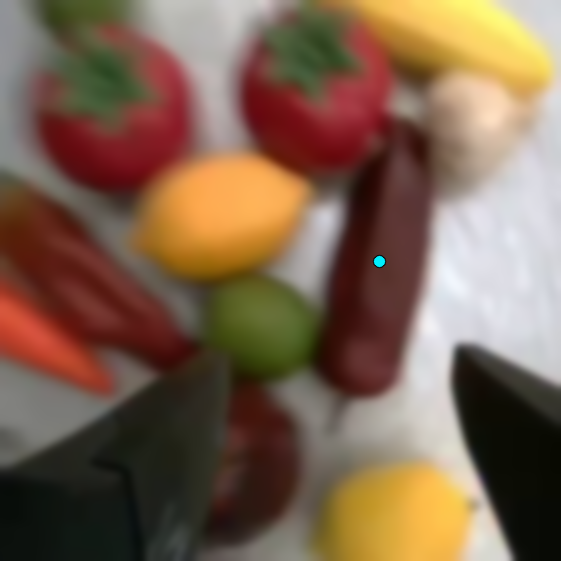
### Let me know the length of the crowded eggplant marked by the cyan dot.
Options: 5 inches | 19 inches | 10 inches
5 inches

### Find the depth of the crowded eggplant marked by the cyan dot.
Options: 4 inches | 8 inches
8 inches

